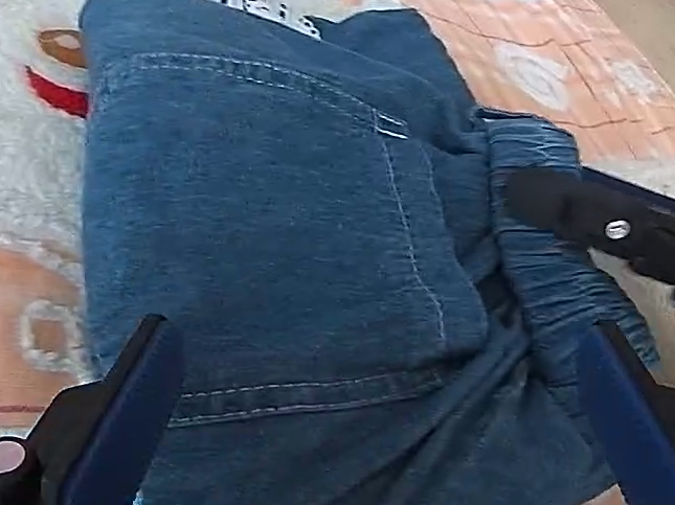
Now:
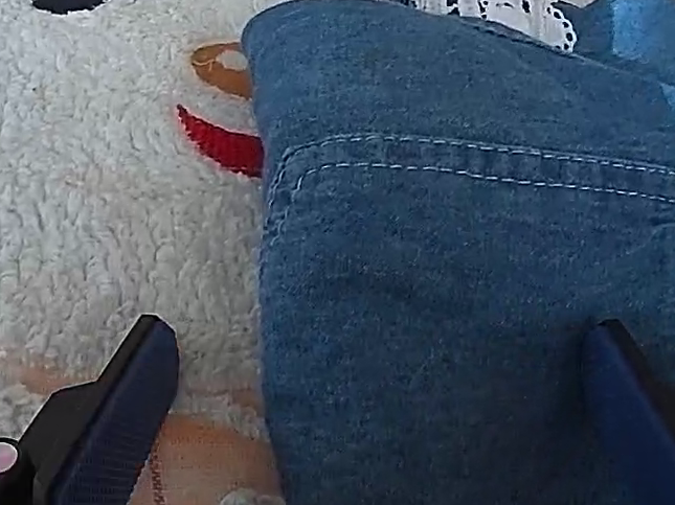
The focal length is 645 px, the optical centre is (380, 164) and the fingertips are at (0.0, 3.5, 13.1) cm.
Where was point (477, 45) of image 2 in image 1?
[238, 20]
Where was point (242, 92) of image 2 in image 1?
[71, 62]
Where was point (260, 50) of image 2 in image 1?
[92, 16]
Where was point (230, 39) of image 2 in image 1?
[67, 27]
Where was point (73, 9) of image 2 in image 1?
out of view
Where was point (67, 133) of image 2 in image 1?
out of view
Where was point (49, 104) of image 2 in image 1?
out of view
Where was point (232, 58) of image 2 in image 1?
[67, 39]
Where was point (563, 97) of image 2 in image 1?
[291, 55]
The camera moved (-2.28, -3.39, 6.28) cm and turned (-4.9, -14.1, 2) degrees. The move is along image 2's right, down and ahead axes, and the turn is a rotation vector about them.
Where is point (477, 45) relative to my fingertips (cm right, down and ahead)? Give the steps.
Match in image 1: (238, 20)
Lens distortion: too large to triangulate
Depth by eye ≈ 13.8 cm
Right of the camera = (x - centre x) * depth / focal length = (477 - 380) * 13.8 / 645 = 2.1 cm
Down from the camera = (y - centre y) * depth / focal length = (45 - 164) * 13.8 / 645 = -2.5 cm
From the fingertips = (right, down, depth) - fingertips = (2.1, -2.5, 13.8) - (0.0, 3.5, 13.1) = (2.1, -6.0, 0.7) cm
If I closed now, would that point be between the fingertips? no
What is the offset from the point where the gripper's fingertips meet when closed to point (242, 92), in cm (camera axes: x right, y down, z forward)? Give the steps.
Match in image 1: (71, 62)
Lens distortion: too large to triangulate
Depth by eye ≈ 16.5 cm
Right of the camera = (x - centre x) * depth / focal length = (242 - 380) * 16.5 / 645 = -3.5 cm
Down from the camera = (y - centre y) * depth / focal length = (92 - 164) * 16.5 / 645 = -1.8 cm
From the fingertips = (right, down, depth) - fingertips = (-3.5, -1.8, 16.5) - (0.0, 3.5, 13.1) = (-3.5, -5.3, 3.4) cm
If I closed now, would that point be between the fingertips? no
